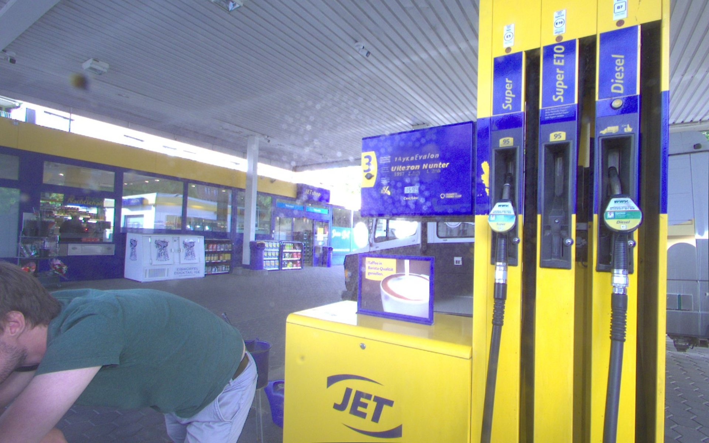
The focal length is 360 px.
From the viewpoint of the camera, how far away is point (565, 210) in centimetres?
119

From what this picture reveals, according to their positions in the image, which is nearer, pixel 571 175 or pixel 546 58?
pixel 546 58

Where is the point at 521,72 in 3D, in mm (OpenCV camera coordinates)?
(611, -551, 1330)

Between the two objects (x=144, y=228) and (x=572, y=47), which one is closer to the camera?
(x=572, y=47)

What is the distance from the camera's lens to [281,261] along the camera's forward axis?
14.1 m

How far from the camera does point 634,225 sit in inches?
41.5

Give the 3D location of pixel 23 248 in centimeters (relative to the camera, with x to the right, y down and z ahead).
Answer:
(-738, 43, 808)

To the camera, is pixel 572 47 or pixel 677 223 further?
pixel 677 223

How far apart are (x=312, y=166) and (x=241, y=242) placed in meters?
5.52

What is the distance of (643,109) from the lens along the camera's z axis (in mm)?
1140

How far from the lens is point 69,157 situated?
880 cm

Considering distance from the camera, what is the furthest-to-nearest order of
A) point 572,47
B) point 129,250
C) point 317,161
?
point 317,161, point 129,250, point 572,47

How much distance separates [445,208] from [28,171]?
34.1ft

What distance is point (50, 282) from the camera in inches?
298

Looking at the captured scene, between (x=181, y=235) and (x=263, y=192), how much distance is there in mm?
4234

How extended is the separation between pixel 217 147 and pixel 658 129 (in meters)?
14.6

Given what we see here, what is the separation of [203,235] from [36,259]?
14.8ft

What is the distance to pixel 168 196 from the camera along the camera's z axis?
16.0 meters

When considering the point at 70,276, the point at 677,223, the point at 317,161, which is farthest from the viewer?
the point at 317,161

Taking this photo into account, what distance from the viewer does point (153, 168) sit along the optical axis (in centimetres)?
1037

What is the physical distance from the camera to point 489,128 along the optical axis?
1.17 metres

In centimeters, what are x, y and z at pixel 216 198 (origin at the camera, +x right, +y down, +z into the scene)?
(-635, -132, 1663)

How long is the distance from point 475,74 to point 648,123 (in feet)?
1.83
